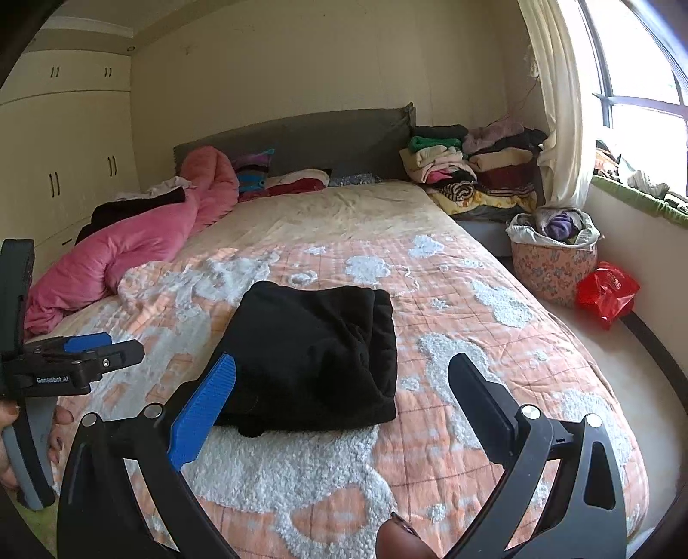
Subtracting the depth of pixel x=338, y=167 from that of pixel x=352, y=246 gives -1.20 meters.
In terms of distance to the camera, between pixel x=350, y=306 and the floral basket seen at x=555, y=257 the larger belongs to the floral basket seen at x=555, y=257.
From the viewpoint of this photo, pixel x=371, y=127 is 1.78 meters away.
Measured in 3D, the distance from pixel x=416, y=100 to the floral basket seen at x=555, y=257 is 1.72 meters.
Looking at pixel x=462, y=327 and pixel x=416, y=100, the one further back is pixel x=416, y=100.
